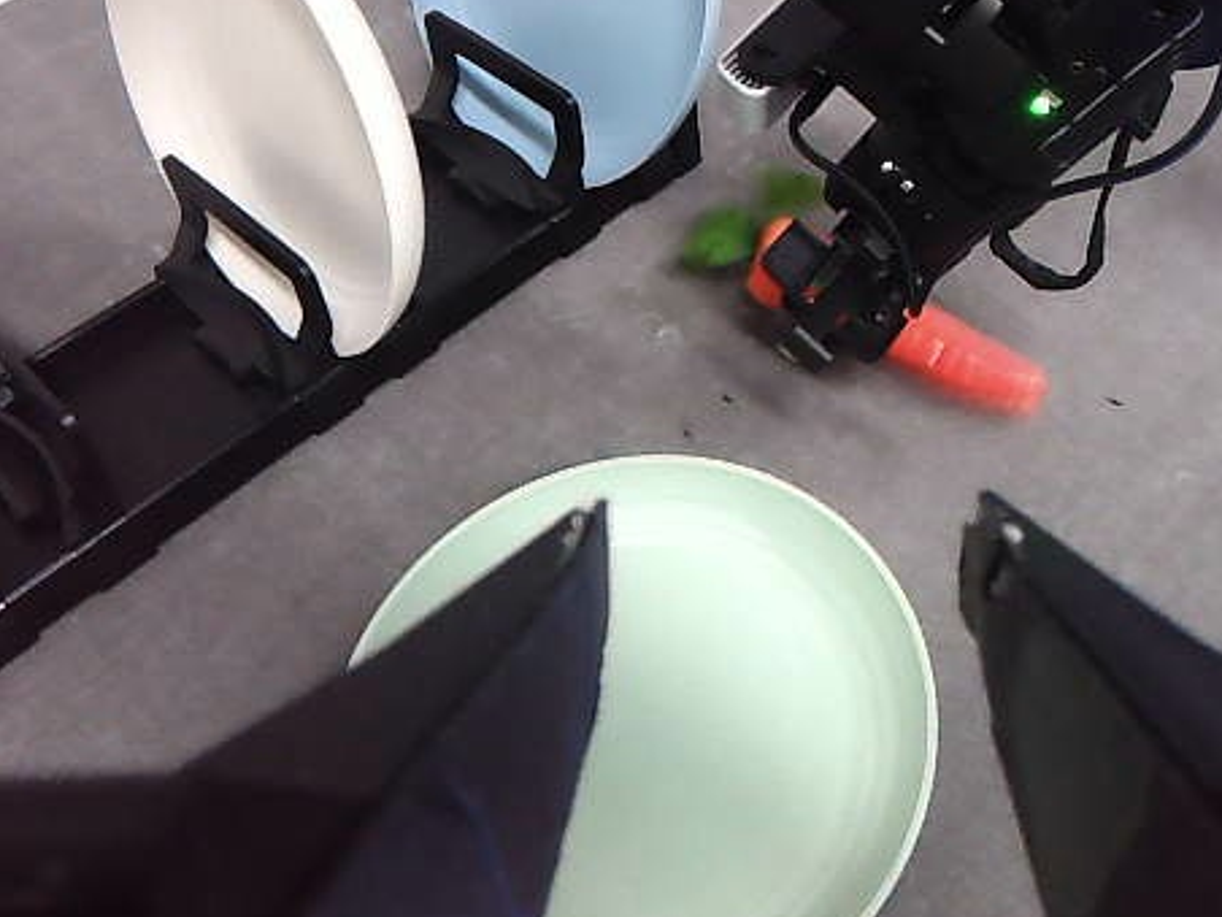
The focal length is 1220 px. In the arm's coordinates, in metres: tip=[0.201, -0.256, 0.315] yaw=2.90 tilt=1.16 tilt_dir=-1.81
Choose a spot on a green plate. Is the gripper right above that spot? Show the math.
Green plate: at (715, 693)
Going straight down, the gripper lands: below the image
Gap right in the image ≈ -0.031 m
Gap up in the image ≈ 0.133 m
Image right, in the arm's axes = (cos(yaw), sin(yaw)) = (cos(2.90), sin(2.90)) = (-0.971, 0.239)
Image up, in the arm's axes = (-sin(yaw), cos(yaw)) = (-0.239, -0.971)
Move = gap right * image right + gap up * image up = -0.031 * (-0.971, 0.239) + 0.133 * (-0.239, -0.971) = (-0.002, -0.137) m
Target = tip + move = (0.201, -0.256) + (-0.002, -0.137) = (0.199, -0.393) m
Length of the move = sqrt((-0.002)^2 + (-0.137)^2) = 0.137 m
Lined up (within 0.02 m)? 0.137 >= 0.02, so no
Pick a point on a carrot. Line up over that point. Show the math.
Carrot: at (955, 363)
Going straight down, the gripper lands: below the image
Gap right in the image ≈ 0.067 m
Gap up in the image ≈ 0.273 m
Image right, in the arm's axes = (cos(yaw), sin(yaw)) = (cos(2.90), sin(2.90)) = (-0.971, 0.239)
Image up, in the arm's axes = (-sin(yaw), cos(yaw)) = (-0.239, -0.971)
Move = gap right * image right + gap up * image up = 0.067 * (-0.971, 0.239) + 0.273 * (-0.239, -0.971) = (-0.130, -0.249) m
Target = tip + move = (0.201, -0.256) + (-0.130, -0.249) = (0.071, -0.505) m
Length of the move = sqrt((-0.130)^2 + (-0.249)^2) = 0.281 m
Lined up before moving (within 0.02 m)? 0.281 >= 0.02, so no
